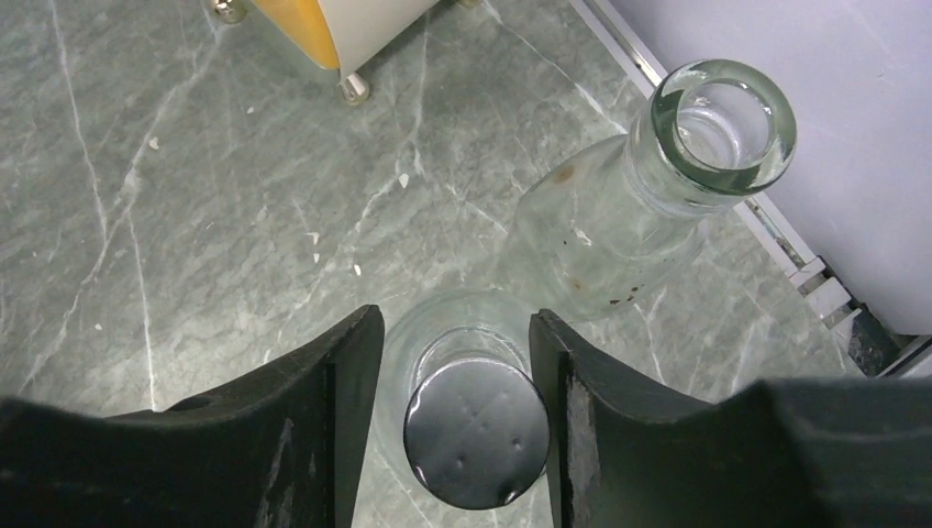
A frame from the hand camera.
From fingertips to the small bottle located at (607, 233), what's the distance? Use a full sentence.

The Euclidean distance from the gripper fingertips to the small bottle located at (607, 233) is 5.4 centimetres.

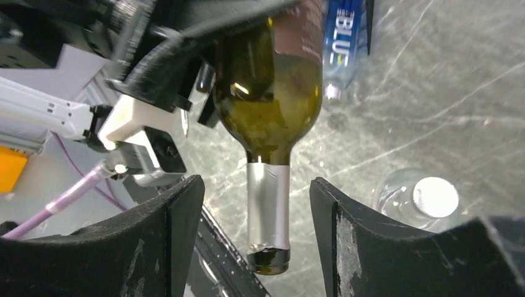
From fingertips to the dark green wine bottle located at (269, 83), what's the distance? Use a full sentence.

The Euclidean distance from the gripper fingertips to the dark green wine bottle located at (269, 83) is 6.0 centimetres.

